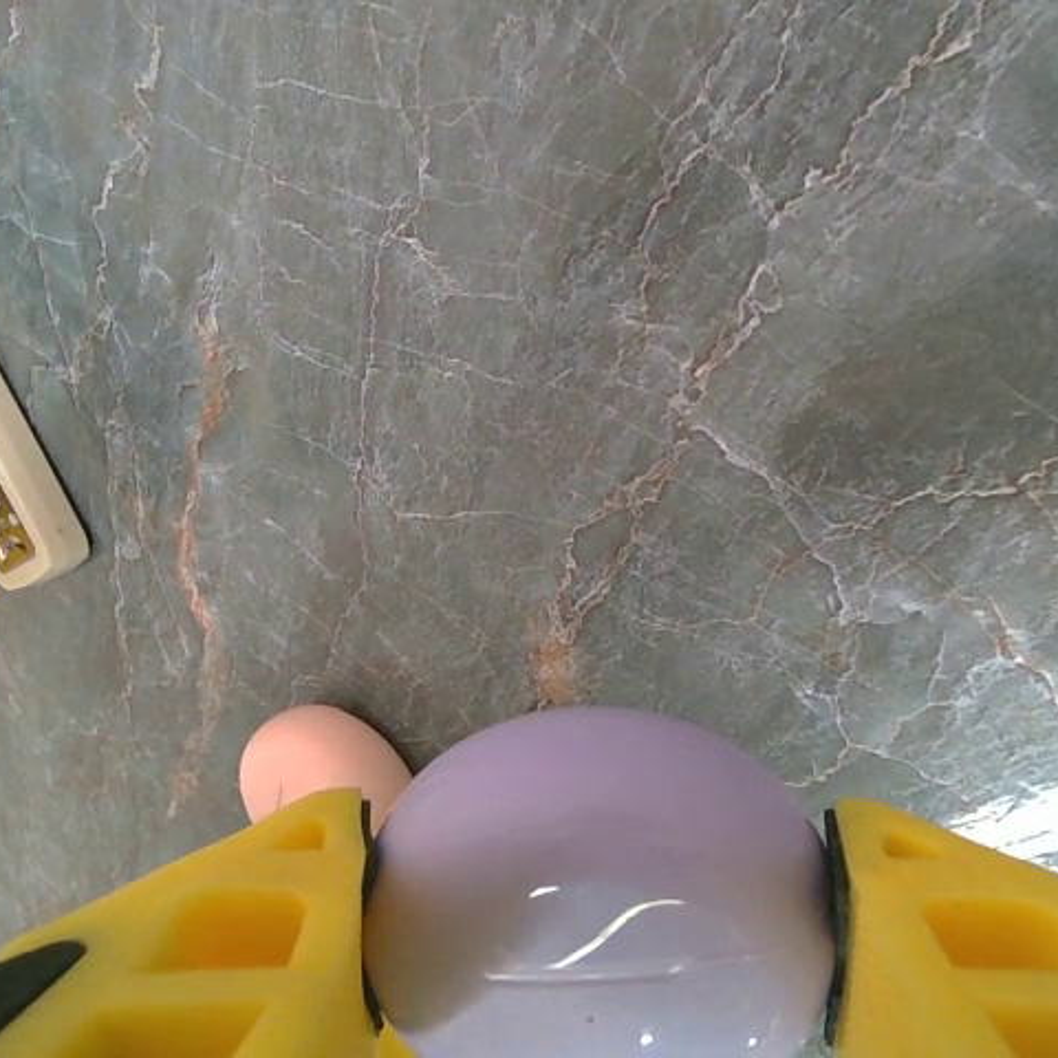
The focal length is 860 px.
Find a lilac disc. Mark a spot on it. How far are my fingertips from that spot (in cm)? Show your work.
Where the fingertips would meet: pixel (620, 845), depth ≈ 9.3 cm
Lilac disc: pixel (600, 887), depth ≈ 7.0 cm
Forward = object depth - fingertip depth = 7.0 - 9.3 = -2.3 cm
Right of the fingertips ≈ -0.2 cm
Down from the fingertips ≈ -0.5 cm
Straight-line distance = √(forward² + right² + down²) = √((-2.3)² + (-0.2)² + (-0.5)²) = 2.4 cm
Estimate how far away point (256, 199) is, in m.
0.166
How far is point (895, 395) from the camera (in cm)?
12.1
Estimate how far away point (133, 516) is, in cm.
22.8
